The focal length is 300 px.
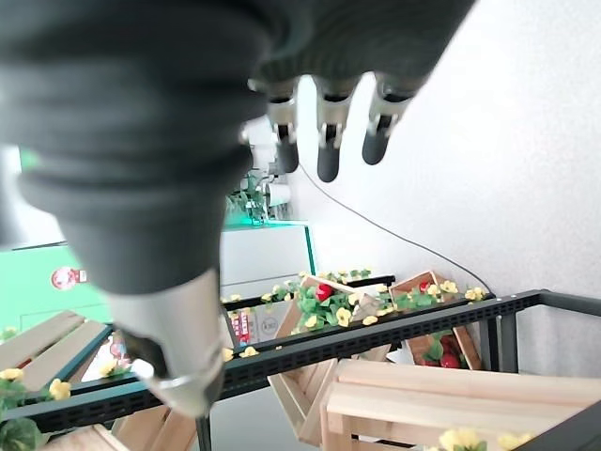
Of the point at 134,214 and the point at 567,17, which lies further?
the point at 567,17

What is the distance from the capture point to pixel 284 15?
61mm

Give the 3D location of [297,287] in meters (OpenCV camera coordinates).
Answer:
(0.041, 0.203, 1.229)

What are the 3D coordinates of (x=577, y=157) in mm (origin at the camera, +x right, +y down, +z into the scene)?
(700, -197, 708)

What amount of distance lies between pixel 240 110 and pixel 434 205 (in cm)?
123.0

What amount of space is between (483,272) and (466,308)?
1.137 ft

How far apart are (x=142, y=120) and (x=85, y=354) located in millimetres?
968

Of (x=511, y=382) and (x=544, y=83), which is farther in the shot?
(x=544, y=83)

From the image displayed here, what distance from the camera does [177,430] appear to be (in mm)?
684

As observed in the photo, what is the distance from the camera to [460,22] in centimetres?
7.5

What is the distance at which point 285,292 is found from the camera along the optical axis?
4.048ft

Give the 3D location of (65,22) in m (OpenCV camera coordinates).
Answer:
(-0.032, -0.031, 0.041)

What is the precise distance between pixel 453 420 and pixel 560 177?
71.1 centimetres

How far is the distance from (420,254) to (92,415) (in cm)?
118.3

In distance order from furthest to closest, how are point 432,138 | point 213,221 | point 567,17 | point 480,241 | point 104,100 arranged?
point 432,138, point 480,241, point 567,17, point 213,221, point 104,100

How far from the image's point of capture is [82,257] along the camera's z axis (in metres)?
0.069

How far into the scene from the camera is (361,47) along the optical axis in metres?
0.076

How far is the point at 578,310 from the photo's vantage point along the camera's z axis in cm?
70.1

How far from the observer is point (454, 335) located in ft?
3.422

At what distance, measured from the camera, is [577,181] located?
2.338ft

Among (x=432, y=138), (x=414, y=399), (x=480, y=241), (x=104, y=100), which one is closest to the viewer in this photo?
(x=104, y=100)

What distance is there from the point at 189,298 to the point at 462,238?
115.2cm

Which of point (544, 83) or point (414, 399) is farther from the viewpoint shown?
point (544, 83)
